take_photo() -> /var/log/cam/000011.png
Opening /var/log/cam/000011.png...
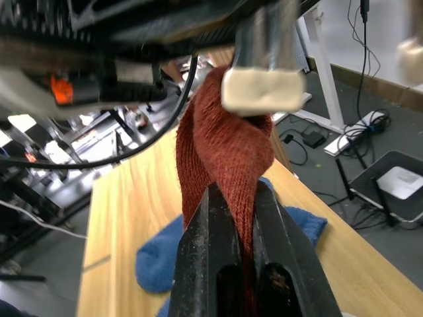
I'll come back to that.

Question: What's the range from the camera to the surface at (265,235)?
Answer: 6.2 centimeters

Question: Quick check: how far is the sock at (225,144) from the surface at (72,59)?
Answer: 5.7 centimeters

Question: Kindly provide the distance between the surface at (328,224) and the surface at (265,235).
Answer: 20.8 centimeters

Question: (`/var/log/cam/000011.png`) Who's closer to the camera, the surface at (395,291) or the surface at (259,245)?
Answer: the surface at (259,245)

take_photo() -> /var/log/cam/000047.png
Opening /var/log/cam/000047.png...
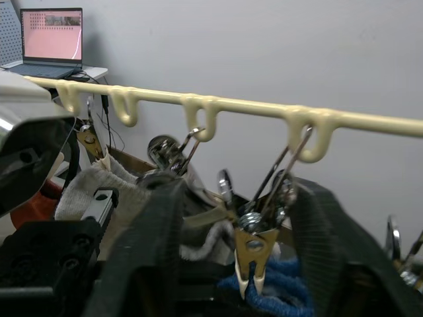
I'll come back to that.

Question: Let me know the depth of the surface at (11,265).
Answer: 9.4 centimeters

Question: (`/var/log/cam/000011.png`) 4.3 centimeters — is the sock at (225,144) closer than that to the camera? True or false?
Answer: false

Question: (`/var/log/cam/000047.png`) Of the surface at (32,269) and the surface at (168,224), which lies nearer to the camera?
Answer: the surface at (168,224)

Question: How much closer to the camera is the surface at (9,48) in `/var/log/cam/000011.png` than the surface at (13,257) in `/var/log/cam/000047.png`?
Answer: 2.3 centimeters

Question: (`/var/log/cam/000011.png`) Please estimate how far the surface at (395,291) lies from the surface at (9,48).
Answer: 25.1 centimeters

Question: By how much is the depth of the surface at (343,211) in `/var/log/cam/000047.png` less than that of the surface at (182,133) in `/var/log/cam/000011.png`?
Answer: 2.2 centimeters

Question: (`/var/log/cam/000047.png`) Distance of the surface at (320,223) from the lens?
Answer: 7.3 centimeters

